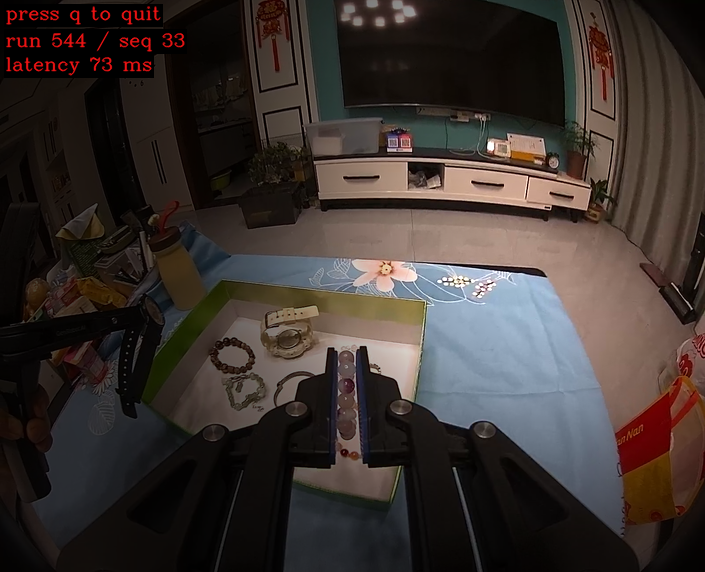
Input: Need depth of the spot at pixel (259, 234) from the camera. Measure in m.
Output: About 1.68 m.
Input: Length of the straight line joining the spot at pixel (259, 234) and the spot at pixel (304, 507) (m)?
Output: Around 1.68 m, point to point.
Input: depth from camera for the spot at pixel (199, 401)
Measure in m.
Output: Somewhere near 0.27 m.
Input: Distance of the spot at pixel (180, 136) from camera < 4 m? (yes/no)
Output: yes
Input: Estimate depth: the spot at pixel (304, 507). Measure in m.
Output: That's 0.18 m.
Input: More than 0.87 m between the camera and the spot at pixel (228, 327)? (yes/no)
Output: no
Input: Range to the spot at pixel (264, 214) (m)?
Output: Close to 1.73 m.
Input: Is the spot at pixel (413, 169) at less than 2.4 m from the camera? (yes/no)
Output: yes
